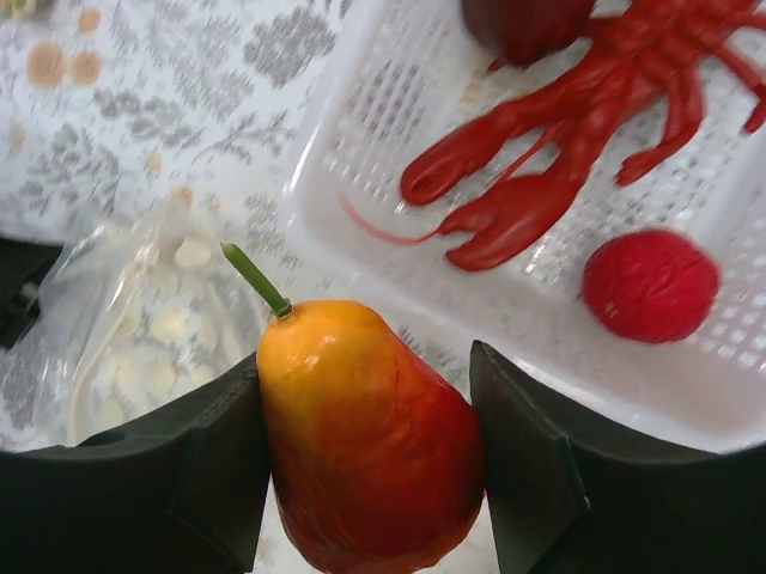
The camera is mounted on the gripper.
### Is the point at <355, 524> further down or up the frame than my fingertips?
down

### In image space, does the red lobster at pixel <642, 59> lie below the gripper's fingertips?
no

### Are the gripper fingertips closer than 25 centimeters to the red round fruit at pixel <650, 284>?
yes

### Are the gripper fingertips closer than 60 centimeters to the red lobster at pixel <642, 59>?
yes

